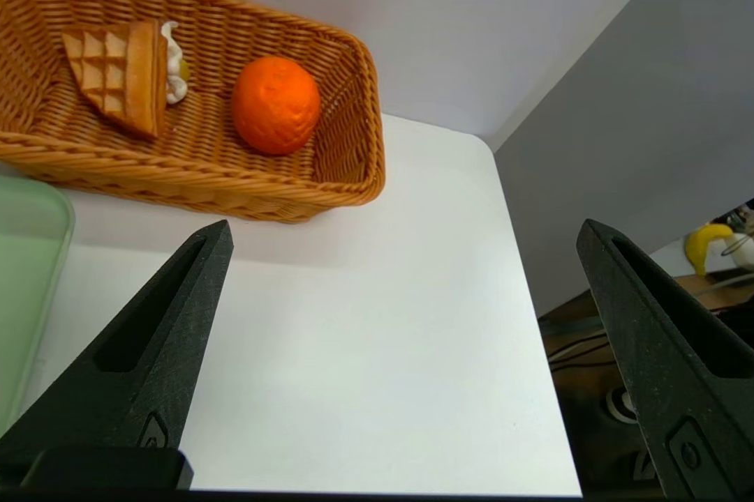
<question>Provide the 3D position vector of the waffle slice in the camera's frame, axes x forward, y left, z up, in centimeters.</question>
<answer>(33.7, 18.5, 15.1)</answer>
